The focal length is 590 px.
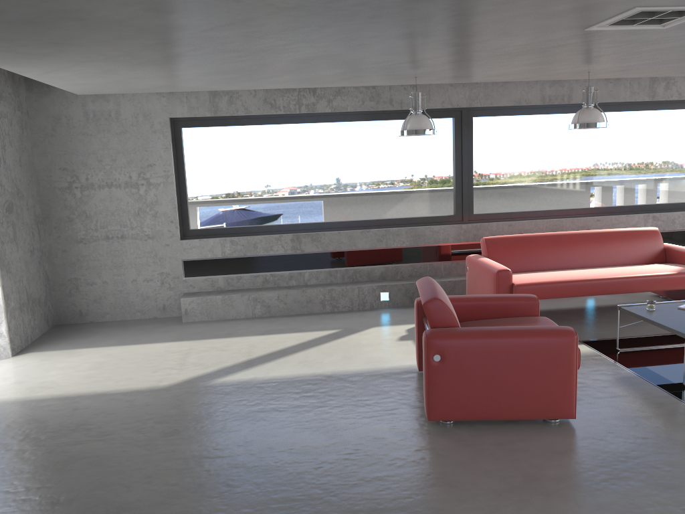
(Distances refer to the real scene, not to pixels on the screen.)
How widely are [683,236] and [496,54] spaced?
16.6ft

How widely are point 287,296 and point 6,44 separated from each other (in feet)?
14.3

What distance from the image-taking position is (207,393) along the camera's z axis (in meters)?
4.95

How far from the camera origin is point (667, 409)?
14.0 feet

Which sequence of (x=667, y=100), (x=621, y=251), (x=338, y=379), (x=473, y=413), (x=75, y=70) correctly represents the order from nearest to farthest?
(x=473, y=413), (x=75, y=70), (x=338, y=379), (x=621, y=251), (x=667, y=100)

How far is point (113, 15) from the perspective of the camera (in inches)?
118

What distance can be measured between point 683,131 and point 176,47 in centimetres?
710

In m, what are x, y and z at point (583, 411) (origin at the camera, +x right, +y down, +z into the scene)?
(1.75, 1.12, 4.30)

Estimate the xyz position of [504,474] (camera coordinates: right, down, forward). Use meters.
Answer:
(0.96, 1.28, 3.50)

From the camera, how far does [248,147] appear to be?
745cm

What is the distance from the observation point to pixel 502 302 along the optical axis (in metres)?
4.98

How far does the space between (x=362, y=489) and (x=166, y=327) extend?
168 inches

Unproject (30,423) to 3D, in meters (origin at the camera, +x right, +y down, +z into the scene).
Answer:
(-2.36, 1.26, 4.49)

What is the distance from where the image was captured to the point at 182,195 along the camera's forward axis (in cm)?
740

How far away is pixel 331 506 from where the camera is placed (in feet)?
10.7

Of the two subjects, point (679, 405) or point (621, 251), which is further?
point (621, 251)

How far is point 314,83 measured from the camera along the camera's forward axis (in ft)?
19.6

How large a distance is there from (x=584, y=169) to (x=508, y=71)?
9.44 feet

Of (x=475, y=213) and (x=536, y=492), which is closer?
(x=536, y=492)

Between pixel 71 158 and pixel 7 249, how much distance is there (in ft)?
4.73

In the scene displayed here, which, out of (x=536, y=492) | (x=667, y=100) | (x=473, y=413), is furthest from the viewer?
(x=667, y=100)

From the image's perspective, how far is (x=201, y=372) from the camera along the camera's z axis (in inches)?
215

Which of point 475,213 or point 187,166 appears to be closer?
point 187,166
